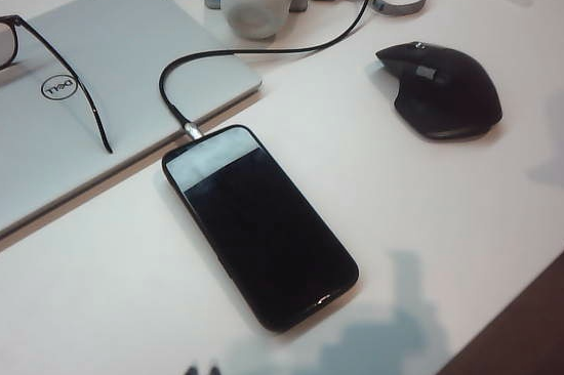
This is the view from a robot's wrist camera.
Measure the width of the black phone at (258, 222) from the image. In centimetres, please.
Looks like 8.1cm.
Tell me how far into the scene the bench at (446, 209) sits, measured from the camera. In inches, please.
It's 14.5in away.
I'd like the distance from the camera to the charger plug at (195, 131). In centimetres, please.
The camera is 38.4cm from the charger plug at (195, 131).
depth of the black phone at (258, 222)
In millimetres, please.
Roughly 342mm.
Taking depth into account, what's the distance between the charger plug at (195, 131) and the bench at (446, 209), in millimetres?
211mm or so.
